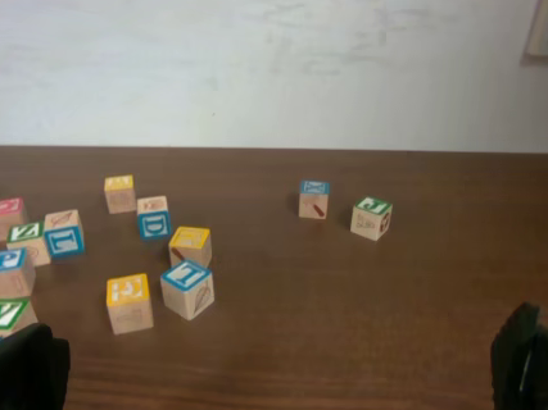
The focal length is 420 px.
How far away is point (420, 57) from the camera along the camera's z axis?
1.874 feet

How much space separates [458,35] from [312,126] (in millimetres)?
228

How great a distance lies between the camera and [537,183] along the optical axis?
55.1cm

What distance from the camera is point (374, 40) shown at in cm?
56.0

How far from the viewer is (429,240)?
1.431ft

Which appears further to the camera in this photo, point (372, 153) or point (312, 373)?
point (372, 153)

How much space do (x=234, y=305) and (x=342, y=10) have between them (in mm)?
407

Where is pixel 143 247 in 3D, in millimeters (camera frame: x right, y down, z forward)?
(-131, 43, 414)

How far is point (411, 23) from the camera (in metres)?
0.549

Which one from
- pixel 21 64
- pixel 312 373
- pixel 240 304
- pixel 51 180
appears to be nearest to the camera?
pixel 312 373

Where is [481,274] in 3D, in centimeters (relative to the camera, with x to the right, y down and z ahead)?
(19.2, 6.5, 39.1)

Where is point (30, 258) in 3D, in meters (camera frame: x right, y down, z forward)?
(-0.217, 0.048, 0.363)

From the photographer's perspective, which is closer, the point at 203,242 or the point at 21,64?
the point at 203,242

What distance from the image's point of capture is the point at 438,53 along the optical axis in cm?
56.8

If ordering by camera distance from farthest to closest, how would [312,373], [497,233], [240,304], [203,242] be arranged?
[497,233] → [203,242] → [240,304] → [312,373]

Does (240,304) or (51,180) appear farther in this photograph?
(51,180)

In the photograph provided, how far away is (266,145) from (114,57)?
0.819 ft

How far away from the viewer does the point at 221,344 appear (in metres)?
0.314

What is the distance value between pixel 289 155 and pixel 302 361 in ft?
1.198

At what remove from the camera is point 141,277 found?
0.326 metres

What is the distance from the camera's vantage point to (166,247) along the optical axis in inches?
16.33

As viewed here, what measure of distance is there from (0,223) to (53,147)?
252 millimetres

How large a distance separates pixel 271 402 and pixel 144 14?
49.7cm
